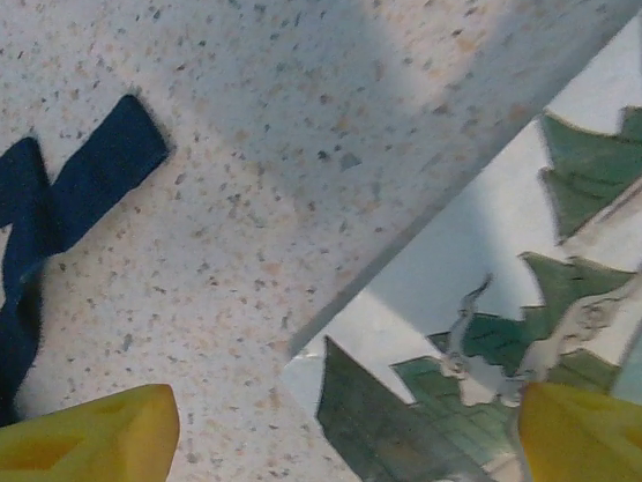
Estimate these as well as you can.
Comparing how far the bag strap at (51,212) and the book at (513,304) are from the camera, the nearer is the book.
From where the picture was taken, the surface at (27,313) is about 7.1 inches away.
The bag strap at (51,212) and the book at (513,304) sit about 5.7 inches from each other.
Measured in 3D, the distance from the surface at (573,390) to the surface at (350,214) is 2.4 inches.
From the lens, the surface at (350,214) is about 4.4 inches away.
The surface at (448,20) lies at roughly 3.7 inches from the camera.
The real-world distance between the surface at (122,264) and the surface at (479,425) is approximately 4.7 inches.
